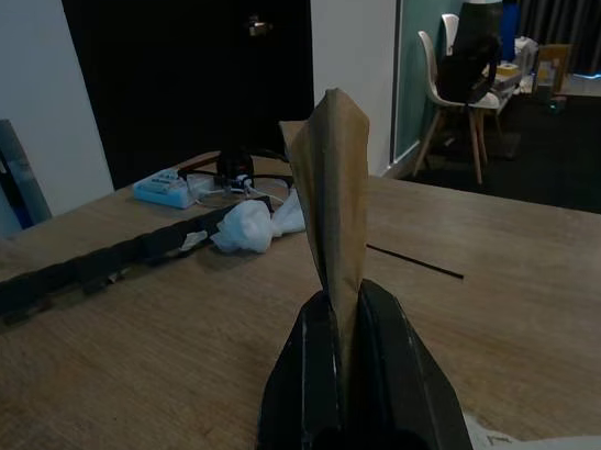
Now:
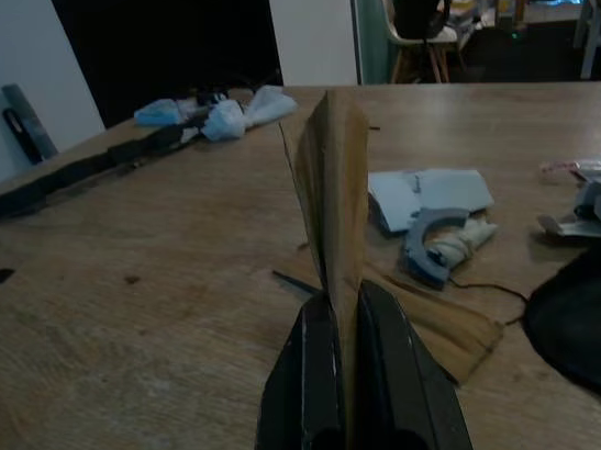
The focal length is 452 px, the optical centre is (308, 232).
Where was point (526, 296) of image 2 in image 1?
out of view
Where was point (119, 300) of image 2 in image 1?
out of view
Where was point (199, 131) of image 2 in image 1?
[209, 236]
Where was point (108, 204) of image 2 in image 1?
[51, 362]
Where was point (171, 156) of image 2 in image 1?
[166, 270]
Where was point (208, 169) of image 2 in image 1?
[211, 311]
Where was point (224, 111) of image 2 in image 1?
[246, 219]
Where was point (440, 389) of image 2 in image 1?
on the gripper
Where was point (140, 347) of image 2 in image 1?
out of view
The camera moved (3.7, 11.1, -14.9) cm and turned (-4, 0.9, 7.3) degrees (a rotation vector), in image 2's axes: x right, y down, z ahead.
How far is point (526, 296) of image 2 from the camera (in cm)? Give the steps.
Same point in image 1: out of view, so can't triangulate
Estimated depth ≈ 23.5 cm
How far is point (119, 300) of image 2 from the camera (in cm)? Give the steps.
Same point in image 1: out of view, so can't triangulate
Estimated depth ≈ 29.8 cm
